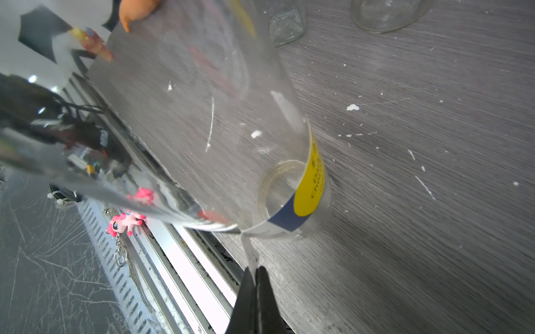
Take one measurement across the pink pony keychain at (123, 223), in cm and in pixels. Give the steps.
Actual span ~ 4.1 cm
Edge pixels: (112, 236), (134, 213)
Apparent span = sqrt((134 - 112)**2 + (236 - 213)**2) = 32 px
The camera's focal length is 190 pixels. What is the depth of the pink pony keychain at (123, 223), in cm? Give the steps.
Depth = focal length * actual span / apparent span = 190 * 4.1 / 32 = 24.3 cm
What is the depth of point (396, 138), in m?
0.16
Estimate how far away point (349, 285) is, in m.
0.15
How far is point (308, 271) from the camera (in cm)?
16.6
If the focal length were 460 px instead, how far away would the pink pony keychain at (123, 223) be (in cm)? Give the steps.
Depth = focal length * actual span / apparent span = 460 * 4.1 / 32 = 58.9 cm
